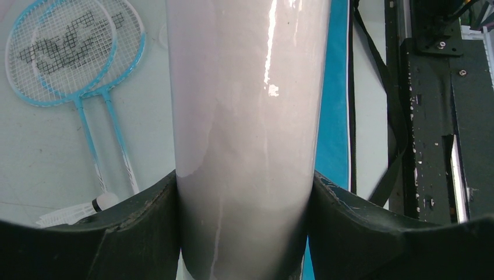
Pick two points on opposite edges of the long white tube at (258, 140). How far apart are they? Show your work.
Actual size ~ 5.5 cm
Edges: (175, 140), (316, 140)
Apparent size = 316 - 175 = 141 px
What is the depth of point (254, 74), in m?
0.078
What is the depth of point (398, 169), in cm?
34.1
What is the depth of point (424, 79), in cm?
38.4
